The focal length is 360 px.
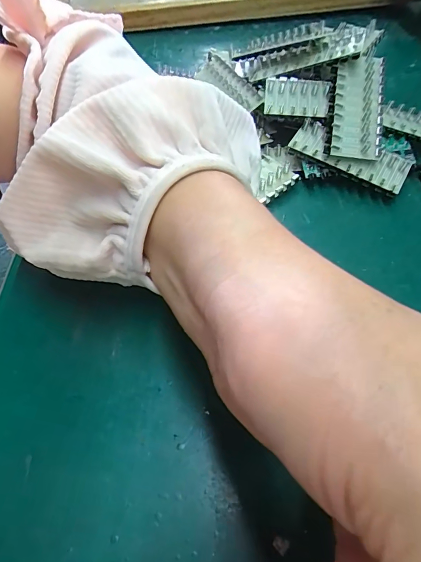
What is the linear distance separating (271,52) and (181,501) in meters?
0.31

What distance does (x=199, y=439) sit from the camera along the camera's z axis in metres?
0.16

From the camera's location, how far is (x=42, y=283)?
20.4cm

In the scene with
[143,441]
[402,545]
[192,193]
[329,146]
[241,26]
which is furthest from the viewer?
[241,26]

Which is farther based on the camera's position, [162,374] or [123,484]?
[162,374]

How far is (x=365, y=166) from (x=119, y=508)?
9.48 inches

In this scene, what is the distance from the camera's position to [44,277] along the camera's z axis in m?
0.20

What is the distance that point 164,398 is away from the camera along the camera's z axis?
0.17 m

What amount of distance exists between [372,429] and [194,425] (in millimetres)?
110

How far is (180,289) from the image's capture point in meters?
0.13

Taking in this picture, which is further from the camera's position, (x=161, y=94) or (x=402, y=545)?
(x=161, y=94)

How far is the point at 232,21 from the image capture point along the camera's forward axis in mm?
440

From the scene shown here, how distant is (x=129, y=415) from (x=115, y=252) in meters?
0.07

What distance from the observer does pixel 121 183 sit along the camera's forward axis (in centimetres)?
14.4

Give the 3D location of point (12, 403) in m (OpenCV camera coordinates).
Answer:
(-0.096, 0.059, 0.173)

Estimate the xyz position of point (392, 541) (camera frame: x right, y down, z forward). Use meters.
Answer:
(0.031, 0.045, 0.061)

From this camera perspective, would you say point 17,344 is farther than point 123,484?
Yes

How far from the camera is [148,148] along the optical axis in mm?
144

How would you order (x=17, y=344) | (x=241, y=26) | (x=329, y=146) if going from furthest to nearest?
(x=241, y=26)
(x=329, y=146)
(x=17, y=344)

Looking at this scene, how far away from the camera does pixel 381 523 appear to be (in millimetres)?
62

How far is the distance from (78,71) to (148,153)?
3.59 inches

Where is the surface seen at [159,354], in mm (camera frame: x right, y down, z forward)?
(-26, 37, 182)

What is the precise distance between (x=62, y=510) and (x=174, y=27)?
1.623ft
